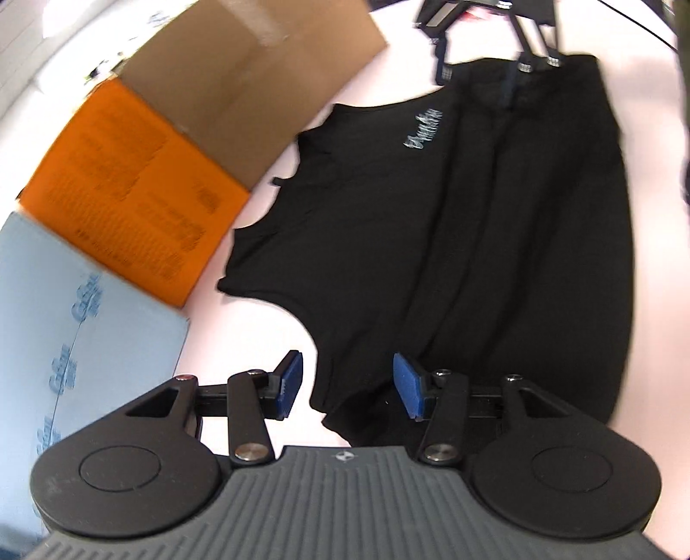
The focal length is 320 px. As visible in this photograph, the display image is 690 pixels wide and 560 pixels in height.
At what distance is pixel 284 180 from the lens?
1.383 ft

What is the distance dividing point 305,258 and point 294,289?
34mm

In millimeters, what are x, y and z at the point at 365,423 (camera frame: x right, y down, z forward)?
(12, 94, 200)

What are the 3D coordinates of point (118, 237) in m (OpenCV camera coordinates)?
(-0.297, -0.060, 0.334)

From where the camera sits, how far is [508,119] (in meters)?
0.254

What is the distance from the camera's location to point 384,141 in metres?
0.339

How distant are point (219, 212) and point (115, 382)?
0.912ft

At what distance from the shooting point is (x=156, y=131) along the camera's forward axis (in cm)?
33.3

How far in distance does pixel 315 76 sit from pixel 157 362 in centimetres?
49.9

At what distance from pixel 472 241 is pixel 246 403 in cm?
19.4

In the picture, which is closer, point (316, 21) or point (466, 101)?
point (466, 101)

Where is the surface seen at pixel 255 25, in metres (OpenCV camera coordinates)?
(-0.143, -0.401, 0.358)

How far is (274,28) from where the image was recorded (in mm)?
378

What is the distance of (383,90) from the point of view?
0.420 meters

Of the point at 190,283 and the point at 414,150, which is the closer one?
the point at 414,150

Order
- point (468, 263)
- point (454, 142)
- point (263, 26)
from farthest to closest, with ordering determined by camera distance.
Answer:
point (263, 26) > point (454, 142) > point (468, 263)

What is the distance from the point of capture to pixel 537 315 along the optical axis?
17.1 centimetres

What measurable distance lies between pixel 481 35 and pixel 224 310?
1.877 feet

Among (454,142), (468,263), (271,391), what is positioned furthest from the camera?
(454,142)

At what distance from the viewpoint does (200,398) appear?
0.087 metres

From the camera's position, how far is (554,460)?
0.167 ft

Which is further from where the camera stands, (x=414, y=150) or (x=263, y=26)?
(x=263, y=26)

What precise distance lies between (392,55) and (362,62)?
0.198ft
